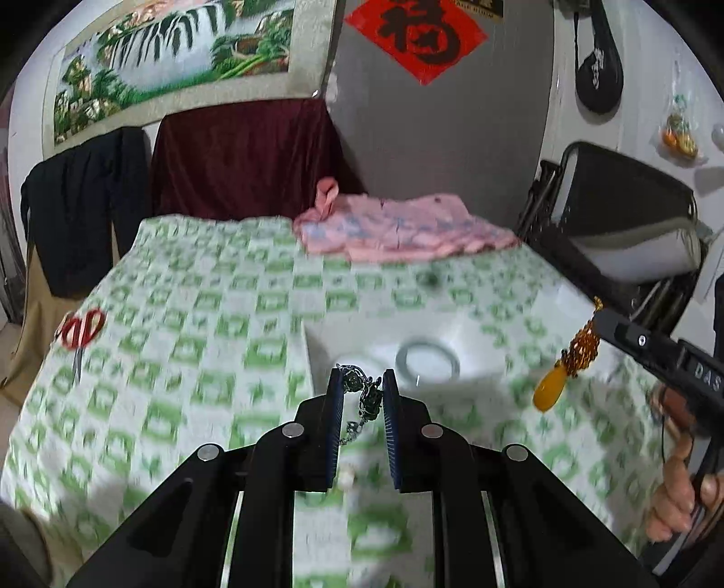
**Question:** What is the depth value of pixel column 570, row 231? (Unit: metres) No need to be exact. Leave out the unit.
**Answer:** 0.69

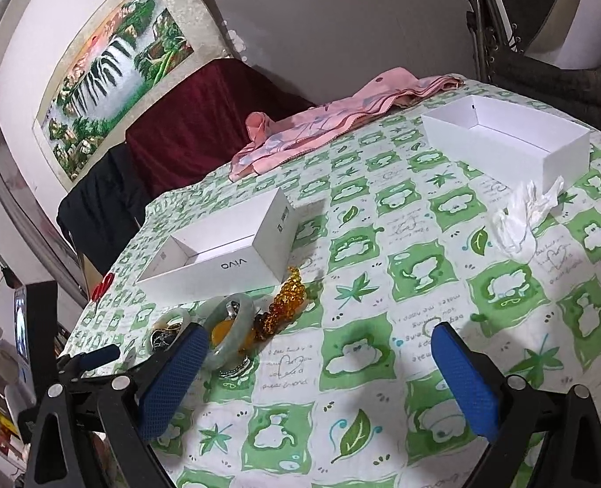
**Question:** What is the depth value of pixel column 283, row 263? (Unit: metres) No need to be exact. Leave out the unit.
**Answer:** 0.24

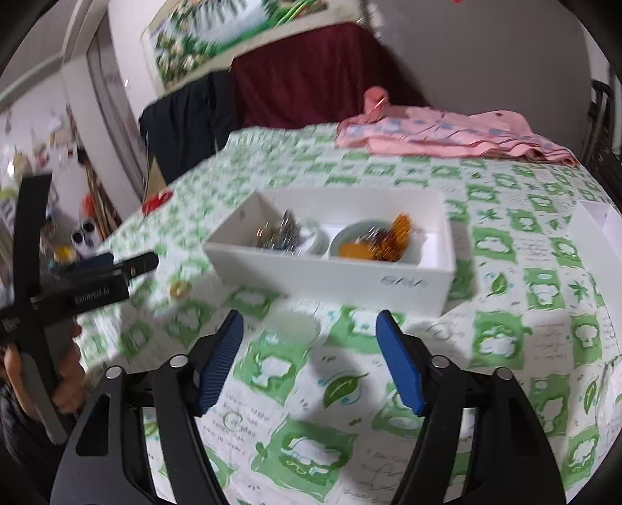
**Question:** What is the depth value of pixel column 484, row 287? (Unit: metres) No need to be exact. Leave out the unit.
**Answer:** 0.14

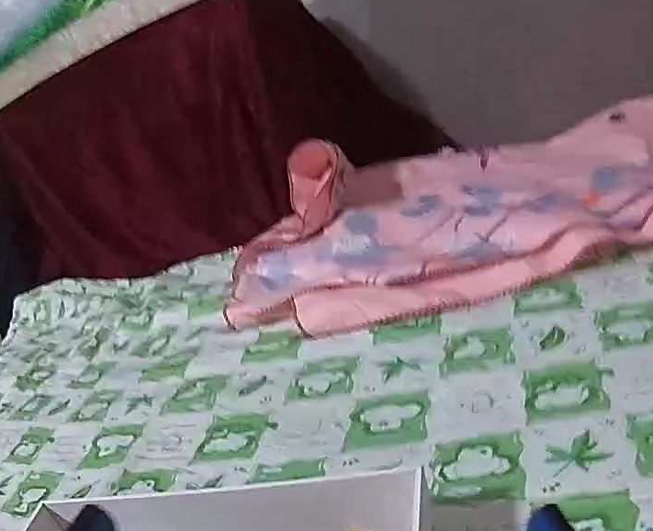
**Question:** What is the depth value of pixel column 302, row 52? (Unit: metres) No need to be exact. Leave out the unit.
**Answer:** 0.63

